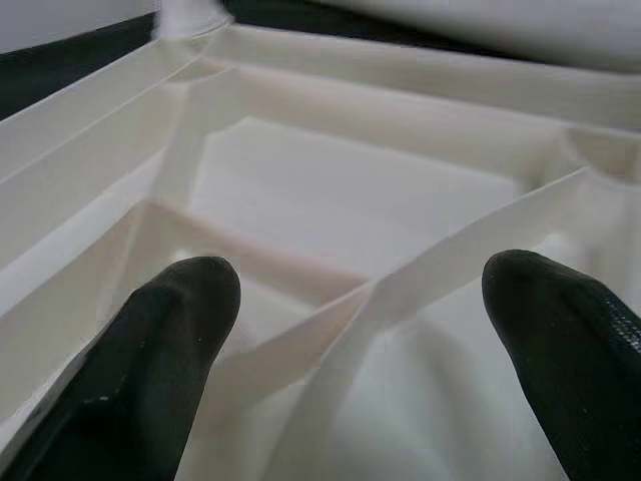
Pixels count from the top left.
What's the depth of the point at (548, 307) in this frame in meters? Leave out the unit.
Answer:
0.077
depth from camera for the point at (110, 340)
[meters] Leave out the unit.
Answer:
0.063
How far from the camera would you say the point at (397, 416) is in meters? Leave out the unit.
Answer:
0.123
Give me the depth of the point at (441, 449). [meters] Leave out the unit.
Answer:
0.115
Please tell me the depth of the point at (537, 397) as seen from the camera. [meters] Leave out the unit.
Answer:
0.081
